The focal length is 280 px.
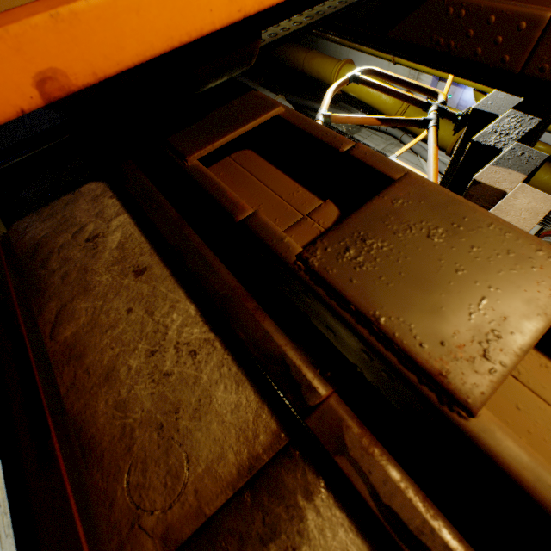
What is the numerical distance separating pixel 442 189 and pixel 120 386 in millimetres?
1000

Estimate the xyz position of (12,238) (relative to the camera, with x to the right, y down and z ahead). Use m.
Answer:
(-0.94, -0.13, 0.99)

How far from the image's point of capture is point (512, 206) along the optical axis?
1.75 metres

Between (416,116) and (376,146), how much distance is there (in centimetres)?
147

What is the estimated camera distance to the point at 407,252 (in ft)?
2.19

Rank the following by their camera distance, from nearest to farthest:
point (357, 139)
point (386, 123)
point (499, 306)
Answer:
point (499, 306) < point (386, 123) < point (357, 139)

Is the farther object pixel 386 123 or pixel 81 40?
pixel 386 123

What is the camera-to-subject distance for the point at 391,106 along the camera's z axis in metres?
8.64

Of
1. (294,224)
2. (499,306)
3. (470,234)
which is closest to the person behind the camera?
(499,306)

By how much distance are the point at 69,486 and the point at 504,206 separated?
2388mm

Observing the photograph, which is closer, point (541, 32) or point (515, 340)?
point (515, 340)

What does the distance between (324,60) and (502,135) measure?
9.34 meters

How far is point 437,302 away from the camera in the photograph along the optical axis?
59 centimetres

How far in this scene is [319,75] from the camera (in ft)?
30.9

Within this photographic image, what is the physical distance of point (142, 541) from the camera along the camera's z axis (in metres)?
0.52

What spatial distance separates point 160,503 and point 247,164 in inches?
44.9

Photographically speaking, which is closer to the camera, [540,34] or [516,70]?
[540,34]

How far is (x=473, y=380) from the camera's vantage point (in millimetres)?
510

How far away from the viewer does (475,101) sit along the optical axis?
303 inches

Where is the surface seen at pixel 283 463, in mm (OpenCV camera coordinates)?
(16, 379, 555)

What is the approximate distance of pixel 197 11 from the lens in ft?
1.72

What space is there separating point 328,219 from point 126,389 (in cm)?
80

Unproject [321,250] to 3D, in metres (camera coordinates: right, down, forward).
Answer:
(0.12, -0.06, 0.70)
